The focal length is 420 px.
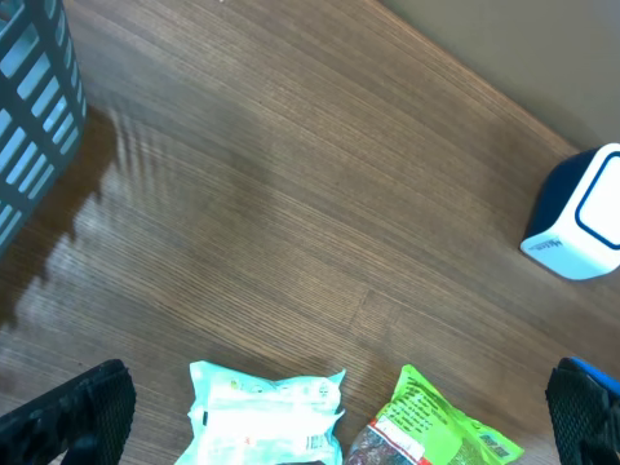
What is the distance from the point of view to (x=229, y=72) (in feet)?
1.290

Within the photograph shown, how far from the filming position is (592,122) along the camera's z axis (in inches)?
17.59

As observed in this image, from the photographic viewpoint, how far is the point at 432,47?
17.94 inches

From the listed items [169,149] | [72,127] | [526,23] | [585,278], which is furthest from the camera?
[585,278]

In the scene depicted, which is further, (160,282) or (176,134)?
(176,134)

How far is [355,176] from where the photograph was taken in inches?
15.98

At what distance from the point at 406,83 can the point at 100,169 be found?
0.305 metres

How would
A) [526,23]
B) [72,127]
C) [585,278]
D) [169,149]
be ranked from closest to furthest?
[72,127]
[169,149]
[526,23]
[585,278]

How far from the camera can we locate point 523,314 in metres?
0.425

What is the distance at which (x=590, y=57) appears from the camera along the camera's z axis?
38.6 centimetres

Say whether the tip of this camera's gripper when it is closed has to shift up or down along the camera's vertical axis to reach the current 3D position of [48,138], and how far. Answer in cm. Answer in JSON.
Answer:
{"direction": "up", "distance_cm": 9.6}

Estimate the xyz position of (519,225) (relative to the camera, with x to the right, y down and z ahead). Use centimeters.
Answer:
(23.1, -0.8, 44.4)

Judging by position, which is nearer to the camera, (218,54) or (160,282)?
(160,282)

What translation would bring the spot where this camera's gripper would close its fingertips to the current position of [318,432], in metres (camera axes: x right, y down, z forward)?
(0.000, 0.121, 0.230)

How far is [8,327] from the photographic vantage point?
31.8cm

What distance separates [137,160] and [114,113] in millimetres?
45

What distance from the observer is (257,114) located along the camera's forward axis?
0.393m

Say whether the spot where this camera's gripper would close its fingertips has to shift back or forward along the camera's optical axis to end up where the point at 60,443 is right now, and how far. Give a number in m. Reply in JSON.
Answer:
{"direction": "back", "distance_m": 0.019}

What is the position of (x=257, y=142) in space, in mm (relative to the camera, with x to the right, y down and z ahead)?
(-47, -82, 388)

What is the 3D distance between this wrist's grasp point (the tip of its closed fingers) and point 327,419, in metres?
0.260

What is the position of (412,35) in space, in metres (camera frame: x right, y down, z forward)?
(0.113, -0.217, 0.452)

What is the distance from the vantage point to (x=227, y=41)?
1.307 feet

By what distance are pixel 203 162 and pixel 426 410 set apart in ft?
0.935

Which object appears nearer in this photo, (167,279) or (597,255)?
(167,279)

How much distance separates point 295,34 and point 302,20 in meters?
0.019

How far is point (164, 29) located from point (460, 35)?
29.8 centimetres

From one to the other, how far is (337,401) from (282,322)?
8.0 centimetres
